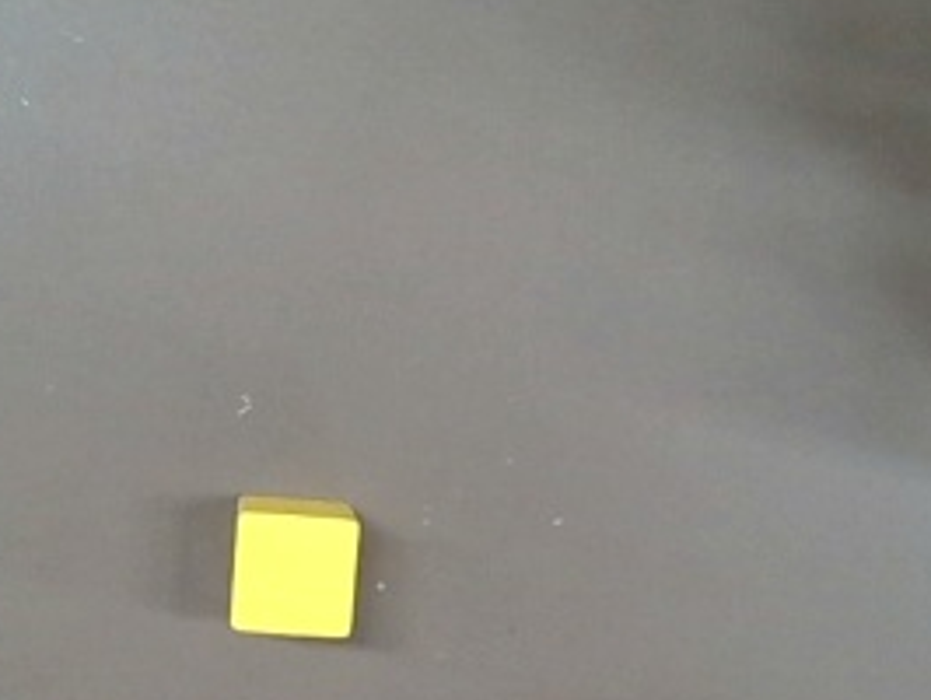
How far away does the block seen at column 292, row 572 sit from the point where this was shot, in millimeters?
550 millimeters
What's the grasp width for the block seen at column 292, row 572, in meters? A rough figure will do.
0.05 meters
